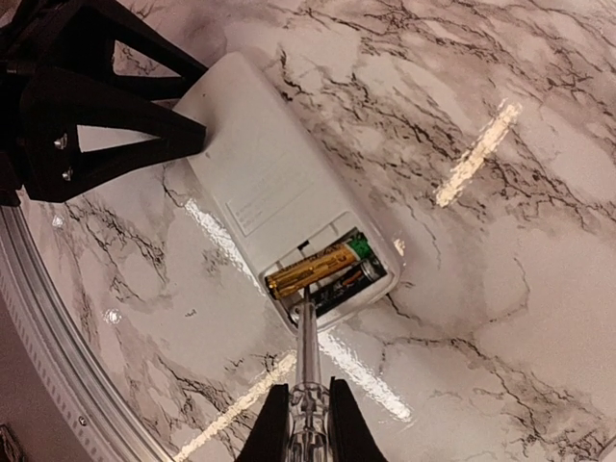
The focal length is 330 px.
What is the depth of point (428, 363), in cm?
12.9
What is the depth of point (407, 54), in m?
0.13
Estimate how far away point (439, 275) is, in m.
0.13
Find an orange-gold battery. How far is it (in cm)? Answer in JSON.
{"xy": [337, 257], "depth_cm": 12.5}
